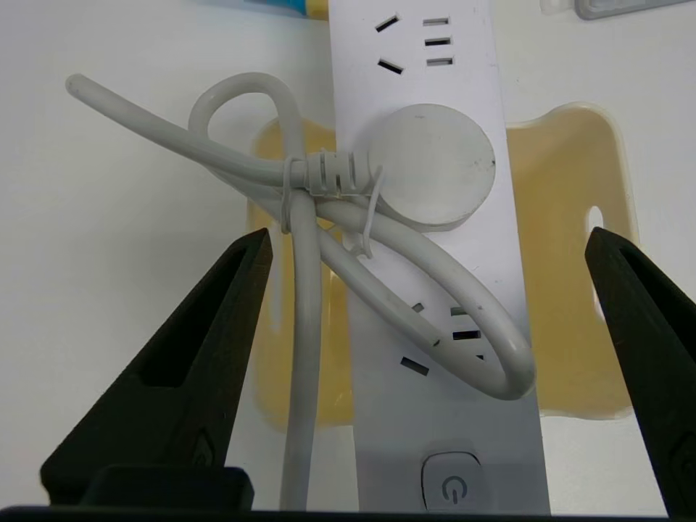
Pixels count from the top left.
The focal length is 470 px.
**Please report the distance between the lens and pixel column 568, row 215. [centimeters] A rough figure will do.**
Looking through the camera, pixel column 568, row 215 is about 27 centimeters away.

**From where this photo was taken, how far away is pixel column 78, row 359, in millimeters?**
Along the camera's viewing axis, pixel column 78, row 359 is 282 millimeters out.

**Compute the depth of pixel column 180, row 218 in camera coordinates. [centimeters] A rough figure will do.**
Pixel column 180, row 218 is at a depth of 29 centimeters.

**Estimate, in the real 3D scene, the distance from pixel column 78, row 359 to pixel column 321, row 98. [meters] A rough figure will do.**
Pixel column 78, row 359 and pixel column 321, row 98 sit about 0.21 meters from each other.

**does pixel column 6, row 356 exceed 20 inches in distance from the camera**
no

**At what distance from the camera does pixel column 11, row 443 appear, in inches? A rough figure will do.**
Measured from the camera, pixel column 11, row 443 is 11 inches away.

